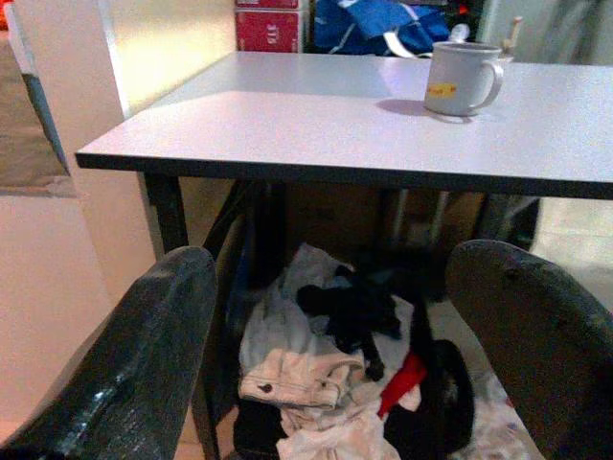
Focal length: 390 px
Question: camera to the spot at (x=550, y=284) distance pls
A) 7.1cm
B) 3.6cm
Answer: A

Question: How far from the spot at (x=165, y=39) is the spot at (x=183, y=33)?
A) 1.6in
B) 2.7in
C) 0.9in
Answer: B

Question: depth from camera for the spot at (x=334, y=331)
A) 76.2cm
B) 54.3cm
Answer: A

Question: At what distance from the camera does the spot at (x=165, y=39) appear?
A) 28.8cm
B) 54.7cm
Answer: B

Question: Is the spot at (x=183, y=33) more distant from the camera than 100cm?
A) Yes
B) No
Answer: B

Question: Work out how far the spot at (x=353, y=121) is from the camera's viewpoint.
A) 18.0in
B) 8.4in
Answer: A

